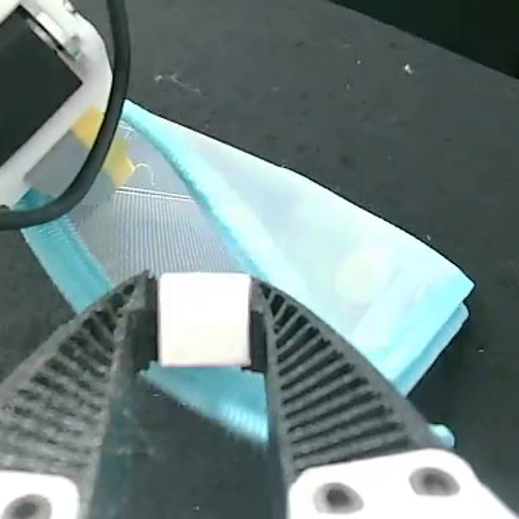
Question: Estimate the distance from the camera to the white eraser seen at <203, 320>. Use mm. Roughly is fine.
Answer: around 125 mm

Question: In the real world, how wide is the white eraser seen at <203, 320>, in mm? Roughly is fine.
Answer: around 19 mm

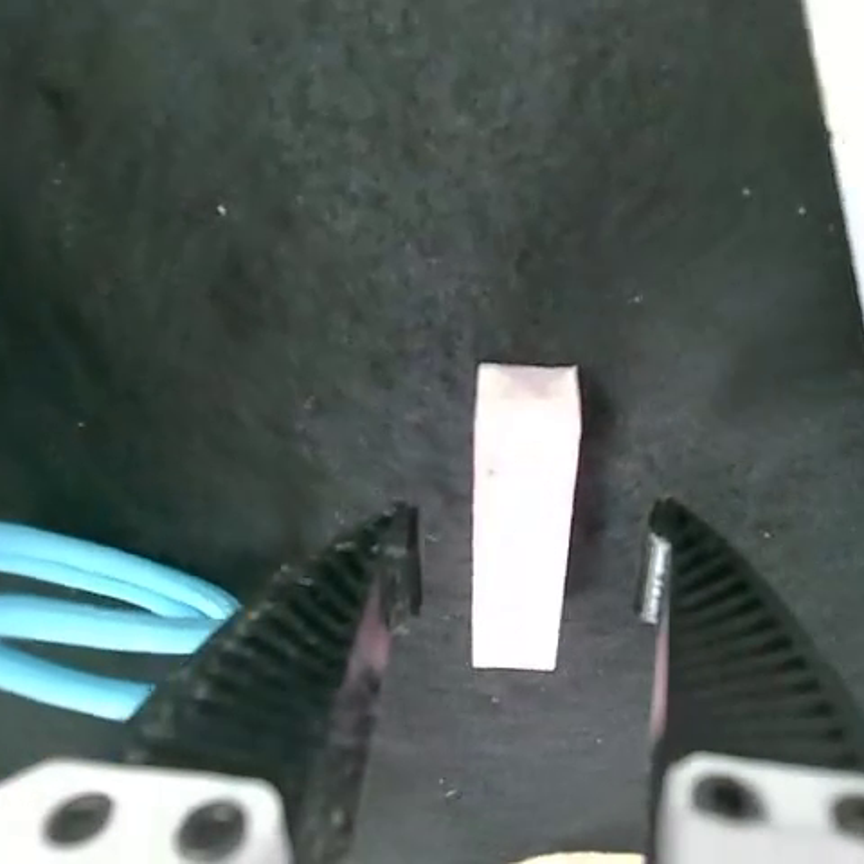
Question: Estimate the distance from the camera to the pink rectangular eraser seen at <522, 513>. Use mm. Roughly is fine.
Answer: around 134 mm

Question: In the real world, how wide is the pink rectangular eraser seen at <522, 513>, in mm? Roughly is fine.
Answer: around 16 mm

